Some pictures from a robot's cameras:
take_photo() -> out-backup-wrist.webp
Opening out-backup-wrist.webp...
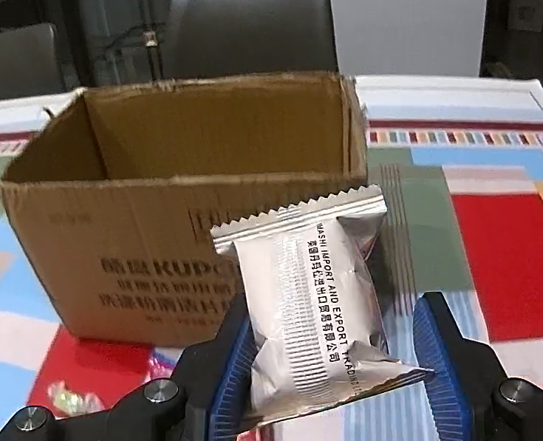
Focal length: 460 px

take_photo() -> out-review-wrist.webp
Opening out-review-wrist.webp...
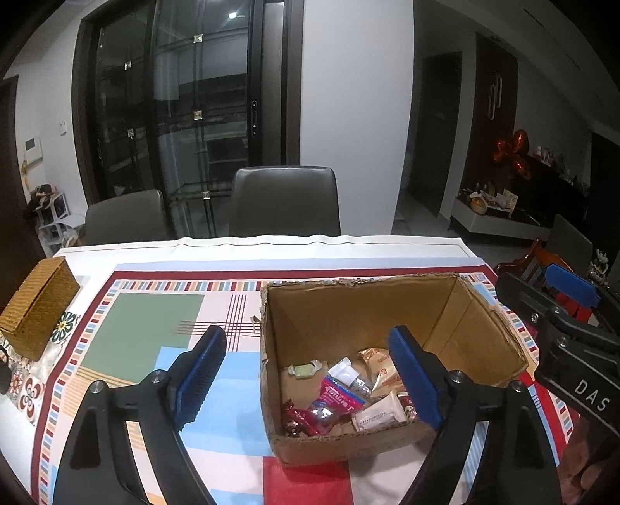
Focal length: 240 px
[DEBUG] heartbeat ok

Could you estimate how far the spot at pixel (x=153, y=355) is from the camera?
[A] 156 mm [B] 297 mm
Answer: [B] 297 mm
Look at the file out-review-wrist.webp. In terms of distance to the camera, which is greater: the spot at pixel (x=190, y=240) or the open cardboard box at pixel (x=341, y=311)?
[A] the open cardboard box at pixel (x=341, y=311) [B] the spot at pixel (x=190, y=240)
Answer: [B] the spot at pixel (x=190, y=240)
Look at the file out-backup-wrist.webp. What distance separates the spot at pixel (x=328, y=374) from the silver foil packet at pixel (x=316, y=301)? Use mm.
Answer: 18 mm
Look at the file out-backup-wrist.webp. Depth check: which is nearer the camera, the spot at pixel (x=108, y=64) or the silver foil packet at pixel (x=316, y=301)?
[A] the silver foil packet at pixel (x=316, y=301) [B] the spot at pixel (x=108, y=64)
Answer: [A] the silver foil packet at pixel (x=316, y=301)
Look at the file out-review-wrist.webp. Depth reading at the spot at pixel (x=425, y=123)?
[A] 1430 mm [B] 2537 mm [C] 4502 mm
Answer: [B] 2537 mm
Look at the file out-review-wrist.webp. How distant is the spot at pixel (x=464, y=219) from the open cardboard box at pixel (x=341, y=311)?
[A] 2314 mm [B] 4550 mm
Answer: [A] 2314 mm
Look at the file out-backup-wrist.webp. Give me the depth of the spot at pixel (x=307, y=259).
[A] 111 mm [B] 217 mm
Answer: [A] 111 mm
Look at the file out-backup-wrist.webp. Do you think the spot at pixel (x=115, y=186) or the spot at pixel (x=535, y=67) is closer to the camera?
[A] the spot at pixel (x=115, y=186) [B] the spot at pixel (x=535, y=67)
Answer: [A] the spot at pixel (x=115, y=186)
